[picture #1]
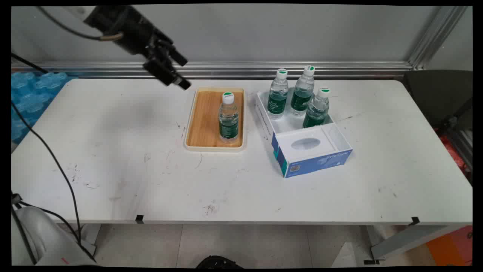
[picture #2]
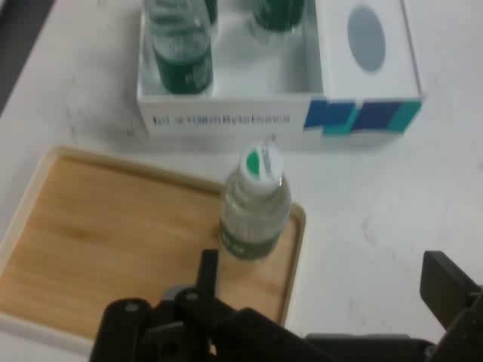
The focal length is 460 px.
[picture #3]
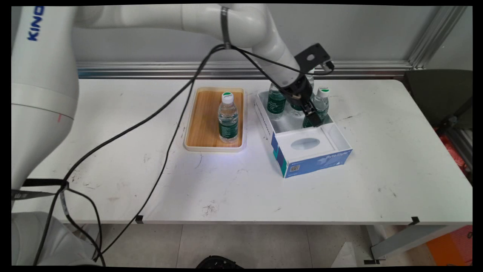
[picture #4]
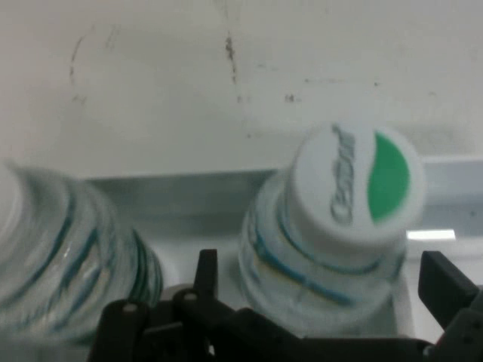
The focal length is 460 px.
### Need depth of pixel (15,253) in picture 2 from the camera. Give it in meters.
I'd say 0.463 meters.

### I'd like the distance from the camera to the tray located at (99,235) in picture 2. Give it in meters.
I'd estimate 0.471 meters.

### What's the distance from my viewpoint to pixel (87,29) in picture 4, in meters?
It's 0.371 meters away.

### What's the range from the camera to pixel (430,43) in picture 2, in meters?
The camera is 0.570 meters from pixel (430,43) in picture 2.

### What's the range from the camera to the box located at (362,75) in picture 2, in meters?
Roughly 0.470 meters.

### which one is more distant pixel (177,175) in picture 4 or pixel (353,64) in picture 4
Pixel (353,64) in picture 4 is deeper.

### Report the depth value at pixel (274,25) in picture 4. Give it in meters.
It's roughly 0.382 meters from the lens.

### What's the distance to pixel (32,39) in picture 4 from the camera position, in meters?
The depth is 0.366 meters.

